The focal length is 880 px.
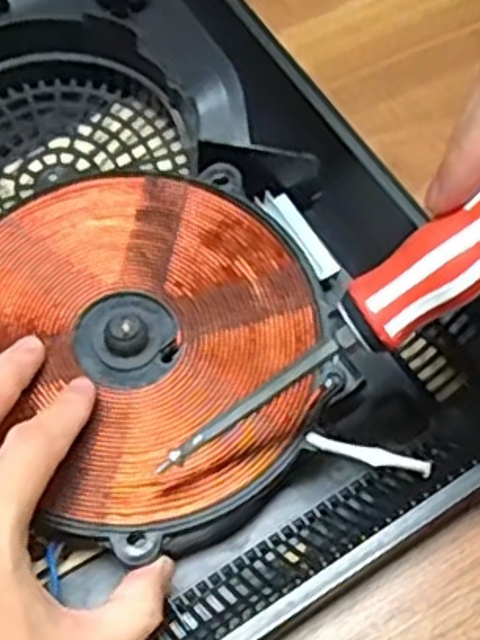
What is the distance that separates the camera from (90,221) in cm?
37.8

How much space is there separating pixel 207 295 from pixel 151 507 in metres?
0.093

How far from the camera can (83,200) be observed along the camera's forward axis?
0.383 m

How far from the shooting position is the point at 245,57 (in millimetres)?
433

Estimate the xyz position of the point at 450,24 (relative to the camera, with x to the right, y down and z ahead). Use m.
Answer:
(0.112, -0.154, 0.510)

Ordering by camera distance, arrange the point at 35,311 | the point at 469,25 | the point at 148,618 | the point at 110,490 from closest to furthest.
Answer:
the point at 148,618 → the point at 110,490 → the point at 35,311 → the point at 469,25

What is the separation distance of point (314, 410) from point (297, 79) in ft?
0.507

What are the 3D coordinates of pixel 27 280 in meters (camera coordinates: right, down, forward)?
(-0.087, -0.015, 0.364)

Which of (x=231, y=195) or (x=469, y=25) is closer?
(x=231, y=195)

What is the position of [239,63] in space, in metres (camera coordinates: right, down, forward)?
(-0.001, -0.116, 0.437)

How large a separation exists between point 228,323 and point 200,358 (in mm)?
18

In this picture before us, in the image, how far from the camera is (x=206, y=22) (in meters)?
0.453

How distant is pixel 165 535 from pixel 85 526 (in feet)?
0.097

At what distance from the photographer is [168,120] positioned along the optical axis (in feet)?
1.459

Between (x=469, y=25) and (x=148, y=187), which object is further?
(x=469, y=25)

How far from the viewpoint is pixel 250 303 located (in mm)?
361

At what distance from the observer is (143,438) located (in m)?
0.332

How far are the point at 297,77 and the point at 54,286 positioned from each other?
0.470 feet

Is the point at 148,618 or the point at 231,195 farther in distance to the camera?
the point at 231,195

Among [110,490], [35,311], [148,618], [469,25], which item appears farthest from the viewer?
[469,25]

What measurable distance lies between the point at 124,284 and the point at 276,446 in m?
0.092

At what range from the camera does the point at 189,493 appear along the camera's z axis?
1.054 ft

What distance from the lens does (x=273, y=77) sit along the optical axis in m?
0.419
